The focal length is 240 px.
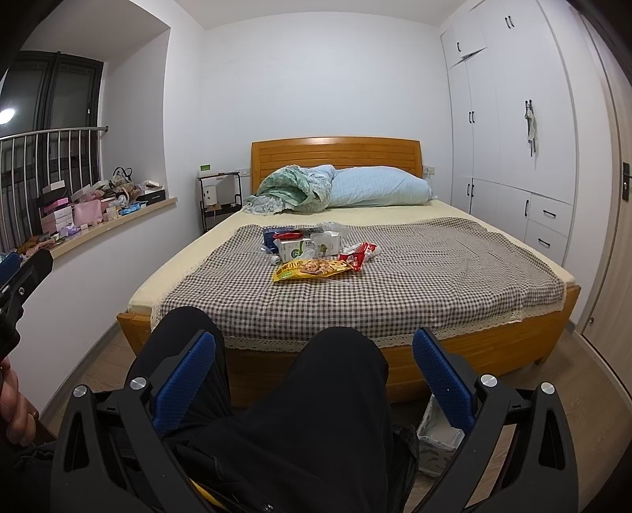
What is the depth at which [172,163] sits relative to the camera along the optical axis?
1715mm

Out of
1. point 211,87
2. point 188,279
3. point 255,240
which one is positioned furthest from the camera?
point 211,87

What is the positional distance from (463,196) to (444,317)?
7.272 ft

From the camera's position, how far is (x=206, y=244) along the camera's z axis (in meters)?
1.07

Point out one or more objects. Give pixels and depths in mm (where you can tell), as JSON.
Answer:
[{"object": "yellow snack bag", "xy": [312, 269], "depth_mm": 677}, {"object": "pillow", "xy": [379, 191], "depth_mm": 1726}, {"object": "white-and-green carton", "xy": [294, 249], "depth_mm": 808}, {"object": "red wrapper", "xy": [358, 255], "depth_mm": 731}, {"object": "small lined bin", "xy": [439, 442]}, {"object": "wooden bed", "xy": [474, 351], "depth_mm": 604}]

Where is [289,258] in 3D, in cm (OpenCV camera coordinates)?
(-8.5, -1.4, 81.0)

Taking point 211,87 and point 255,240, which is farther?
point 211,87

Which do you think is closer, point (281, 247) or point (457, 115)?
point (281, 247)

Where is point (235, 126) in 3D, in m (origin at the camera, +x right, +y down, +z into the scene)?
(-0.825, -1.422, 2.161)

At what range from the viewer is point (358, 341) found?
0.39m

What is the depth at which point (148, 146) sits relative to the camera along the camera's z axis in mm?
1535

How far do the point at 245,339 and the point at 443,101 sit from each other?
297.3 cm

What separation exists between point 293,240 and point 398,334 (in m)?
0.45

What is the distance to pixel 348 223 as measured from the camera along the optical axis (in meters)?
1.32

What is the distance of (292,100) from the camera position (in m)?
2.08

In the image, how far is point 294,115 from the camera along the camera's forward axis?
214.8cm

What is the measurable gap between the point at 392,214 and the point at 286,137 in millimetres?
1433

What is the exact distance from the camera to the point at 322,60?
1899 mm
